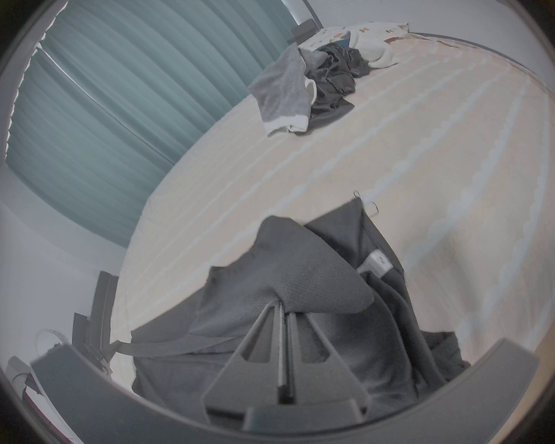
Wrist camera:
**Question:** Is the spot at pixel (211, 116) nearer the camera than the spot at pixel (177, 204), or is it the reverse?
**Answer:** For the spot at pixel (211, 116) versus the spot at pixel (177, 204), closer to the camera is the spot at pixel (177, 204).

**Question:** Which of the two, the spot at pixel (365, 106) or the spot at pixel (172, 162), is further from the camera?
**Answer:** In terms of distance to the camera, between the spot at pixel (365, 106) and the spot at pixel (172, 162) the larger belongs to the spot at pixel (172, 162).

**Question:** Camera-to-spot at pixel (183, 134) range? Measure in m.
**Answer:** From the lens, the spot at pixel (183, 134) is about 1.21 meters away.

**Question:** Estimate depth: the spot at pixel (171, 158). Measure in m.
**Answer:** Looking through the camera, the spot at pixel (171, 158) is about 1.32 meters away.

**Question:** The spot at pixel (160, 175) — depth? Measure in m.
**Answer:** The spot at pixel (160, 175) lies at roughly 1.39 meters from the camera.

